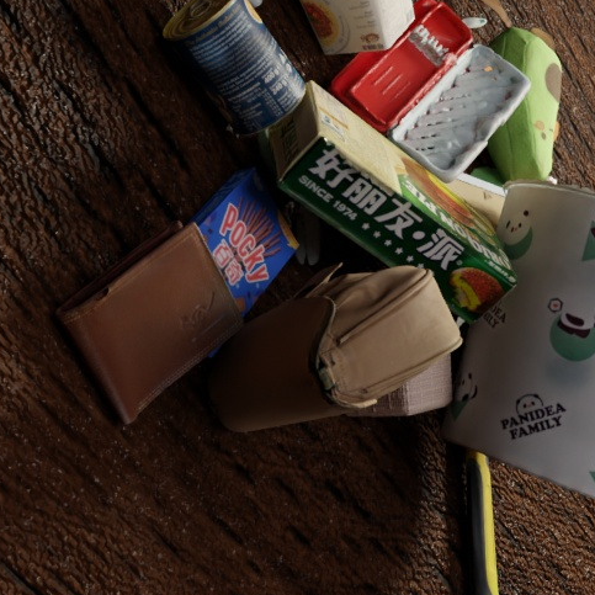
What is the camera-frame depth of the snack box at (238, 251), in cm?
92.9
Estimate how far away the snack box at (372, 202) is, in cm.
99.7
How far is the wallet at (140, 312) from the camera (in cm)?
83.3
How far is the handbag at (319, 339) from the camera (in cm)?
87.9
